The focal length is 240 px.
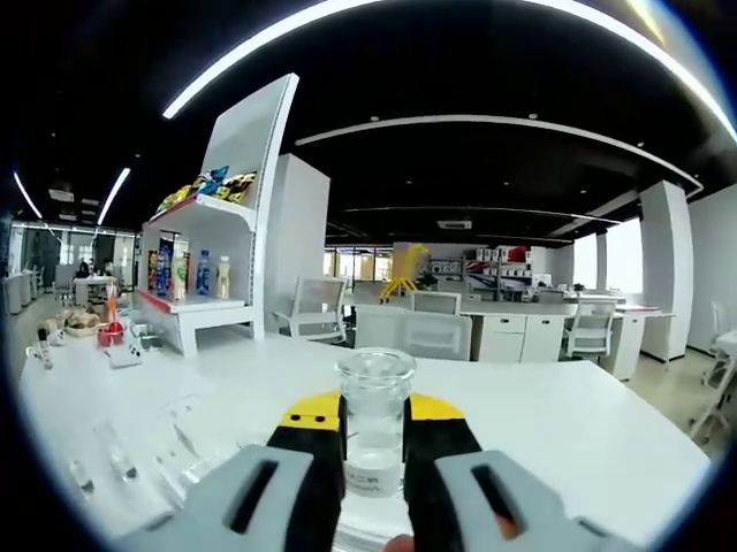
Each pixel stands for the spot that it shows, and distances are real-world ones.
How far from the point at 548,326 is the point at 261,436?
88.95 inches

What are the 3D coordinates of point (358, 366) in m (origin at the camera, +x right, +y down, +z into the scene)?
(-0.010, 0.042, 0.110)

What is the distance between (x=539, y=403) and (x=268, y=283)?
2.82 metres

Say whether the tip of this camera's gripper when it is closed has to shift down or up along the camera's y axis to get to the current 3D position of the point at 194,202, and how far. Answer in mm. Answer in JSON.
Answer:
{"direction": "up", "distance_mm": 307}

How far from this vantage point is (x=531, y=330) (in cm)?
182.3

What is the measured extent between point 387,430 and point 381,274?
4.92m

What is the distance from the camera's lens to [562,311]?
2048mm

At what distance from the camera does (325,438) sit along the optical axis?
0.07m

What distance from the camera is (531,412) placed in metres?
0.41

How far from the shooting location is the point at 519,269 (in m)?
5.14

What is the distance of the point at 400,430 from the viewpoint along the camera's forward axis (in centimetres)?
10.1

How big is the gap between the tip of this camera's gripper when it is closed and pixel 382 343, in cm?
86.9

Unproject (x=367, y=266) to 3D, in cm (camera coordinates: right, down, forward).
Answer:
(-23.0, -22.8, 507.7)

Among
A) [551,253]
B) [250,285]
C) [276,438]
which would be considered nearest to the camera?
[276,438]

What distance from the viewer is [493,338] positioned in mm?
1936

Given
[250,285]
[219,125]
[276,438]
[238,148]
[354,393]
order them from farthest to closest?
[219,125] → [238,148] → [250,285] → [354,393] → [276,438]

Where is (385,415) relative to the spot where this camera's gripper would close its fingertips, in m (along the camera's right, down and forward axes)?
(-0.009, 0.007, -0.031)

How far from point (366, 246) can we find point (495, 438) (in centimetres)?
490.0

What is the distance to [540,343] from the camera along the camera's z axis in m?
1.78

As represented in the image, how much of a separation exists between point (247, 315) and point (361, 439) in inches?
36.54

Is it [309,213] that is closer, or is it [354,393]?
[354,393]

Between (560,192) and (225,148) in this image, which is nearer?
(225,148)

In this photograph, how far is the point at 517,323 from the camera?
1.88m

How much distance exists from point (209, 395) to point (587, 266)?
6578mm

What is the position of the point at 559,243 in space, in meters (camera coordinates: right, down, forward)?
(4.539, -0.857, 4.868)

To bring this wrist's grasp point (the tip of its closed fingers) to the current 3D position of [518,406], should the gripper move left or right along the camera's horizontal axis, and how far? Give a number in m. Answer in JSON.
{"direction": "right", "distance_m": 0.319}

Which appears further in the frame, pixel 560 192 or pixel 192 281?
pixel 560 192
